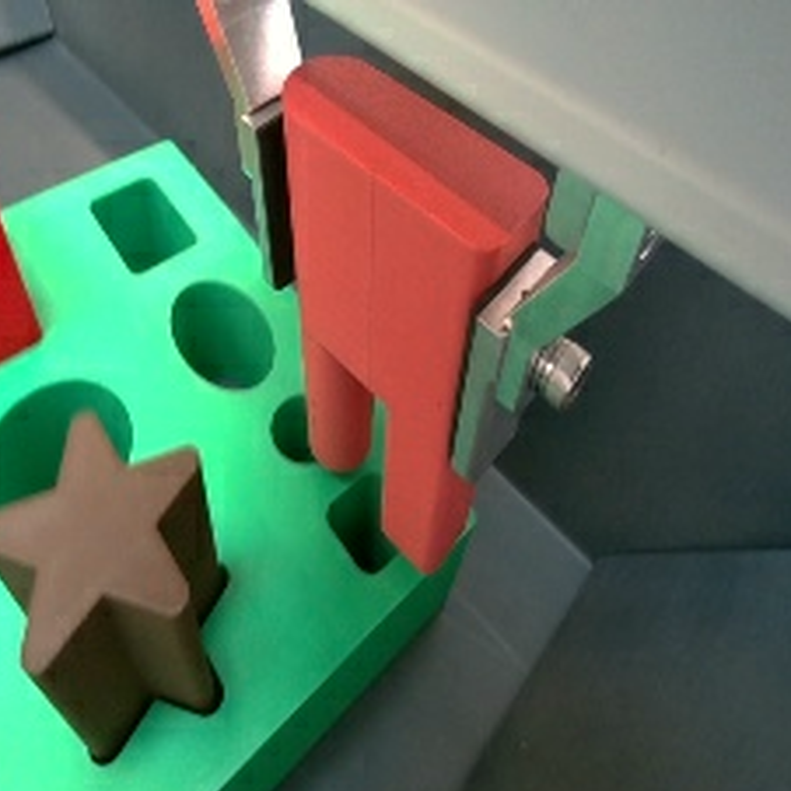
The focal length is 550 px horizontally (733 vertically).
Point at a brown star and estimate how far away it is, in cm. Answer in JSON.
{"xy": [110, 614], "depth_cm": 12.9}
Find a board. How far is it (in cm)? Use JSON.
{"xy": [250, 666], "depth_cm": 17.0}
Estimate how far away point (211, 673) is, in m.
0.172
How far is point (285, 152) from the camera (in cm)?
14.4
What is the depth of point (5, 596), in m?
0.173
